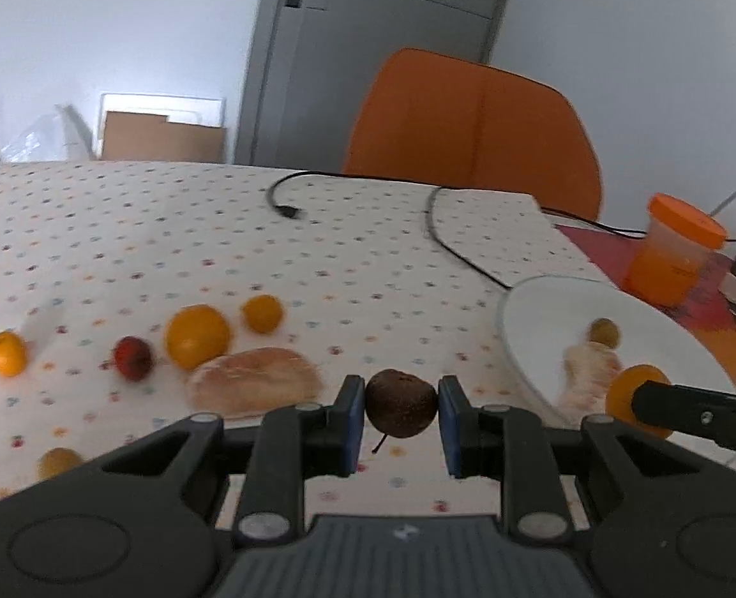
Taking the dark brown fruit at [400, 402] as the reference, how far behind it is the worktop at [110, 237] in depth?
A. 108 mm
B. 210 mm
B
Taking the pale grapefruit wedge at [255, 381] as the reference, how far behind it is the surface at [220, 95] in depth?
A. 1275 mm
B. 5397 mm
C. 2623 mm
A
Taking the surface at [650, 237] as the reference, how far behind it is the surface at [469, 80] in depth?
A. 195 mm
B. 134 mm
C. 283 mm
C
